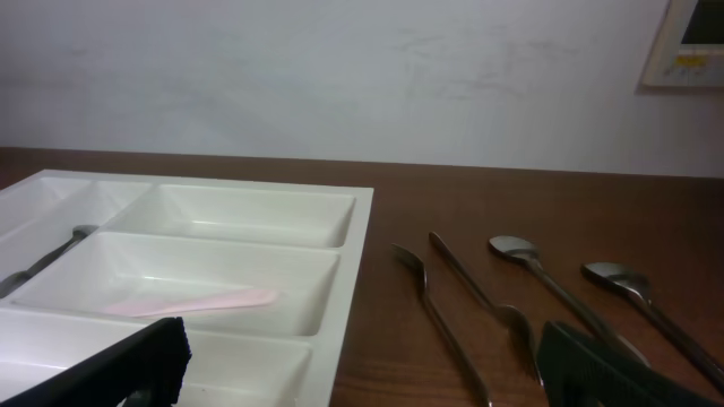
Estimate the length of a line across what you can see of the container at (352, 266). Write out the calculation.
True size ~ 26.8 cm
Opposite edges: (23, 284), (351, 298)
Apparent size = sqrt((351 - 23)**2 + (298 - 284)**2) = 328 px
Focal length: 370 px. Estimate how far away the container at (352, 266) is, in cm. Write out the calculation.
Depth = focal length * true size / apparent size = 370 * 26.8 / 328 = 30.2 cm
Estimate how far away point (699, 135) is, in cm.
53.2
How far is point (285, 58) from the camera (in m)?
0.553
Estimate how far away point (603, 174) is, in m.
0.582
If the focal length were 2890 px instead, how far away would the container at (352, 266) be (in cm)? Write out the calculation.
Depth = focal length * true size / apparent size = 2890 * 26.8 / 328 = 236.1 cm
